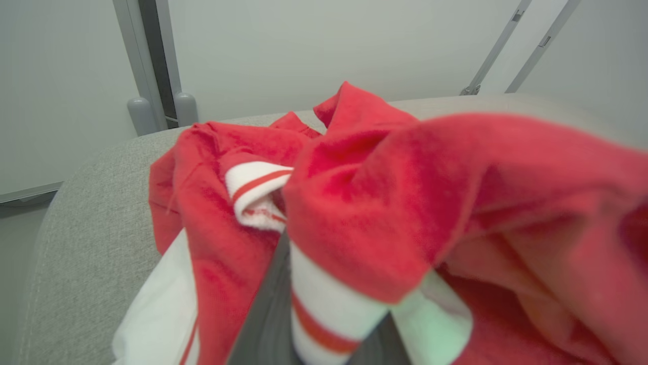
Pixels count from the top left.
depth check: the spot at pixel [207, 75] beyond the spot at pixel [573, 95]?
Nope.

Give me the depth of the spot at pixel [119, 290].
13.9 cm.

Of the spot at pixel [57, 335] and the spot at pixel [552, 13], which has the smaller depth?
The spot at pixel [57, 335].

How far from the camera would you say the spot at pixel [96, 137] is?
45.4 cm.

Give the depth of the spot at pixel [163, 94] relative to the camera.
47.0 cm.

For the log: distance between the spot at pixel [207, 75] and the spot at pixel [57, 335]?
47.3 cm.

